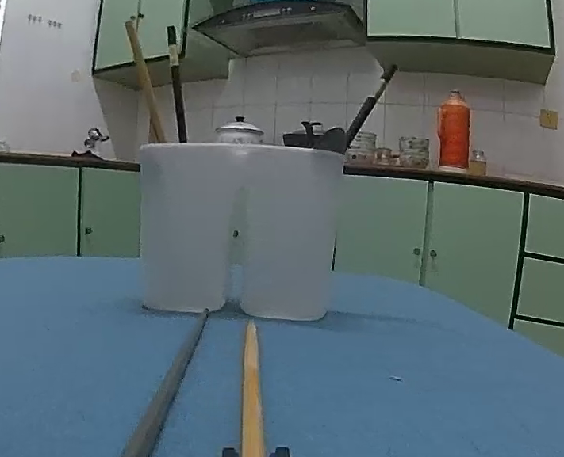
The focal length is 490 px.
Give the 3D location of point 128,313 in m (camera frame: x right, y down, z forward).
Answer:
(-0.109, 0.058, 0.333)

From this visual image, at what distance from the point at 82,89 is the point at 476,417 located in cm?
281.7

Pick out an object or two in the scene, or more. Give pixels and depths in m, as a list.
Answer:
- grey chopstick (163, 409): 0.167 m
- wooden chopstick (250, 417): 0.160 m
- white holder (290, 234): 0.348 m

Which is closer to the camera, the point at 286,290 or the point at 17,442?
the point at 17,442

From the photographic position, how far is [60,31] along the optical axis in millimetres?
2369

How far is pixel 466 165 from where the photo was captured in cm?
182.3

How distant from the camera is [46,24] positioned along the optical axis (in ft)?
7.431

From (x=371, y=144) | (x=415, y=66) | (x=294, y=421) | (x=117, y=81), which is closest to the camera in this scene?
(x=294, y=421)

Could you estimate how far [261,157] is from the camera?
348mm

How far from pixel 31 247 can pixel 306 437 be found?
1.782 metres

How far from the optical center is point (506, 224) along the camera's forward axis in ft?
5.491

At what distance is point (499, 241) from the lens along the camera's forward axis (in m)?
1.683

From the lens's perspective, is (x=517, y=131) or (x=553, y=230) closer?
(x=553, y=230)

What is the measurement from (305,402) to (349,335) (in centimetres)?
12.5

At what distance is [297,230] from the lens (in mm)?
348

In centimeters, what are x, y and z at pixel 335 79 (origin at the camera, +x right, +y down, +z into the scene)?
(28.4, -80.5, 252.0)

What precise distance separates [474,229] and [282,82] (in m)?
1.404

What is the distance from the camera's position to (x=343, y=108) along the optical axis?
2499mm
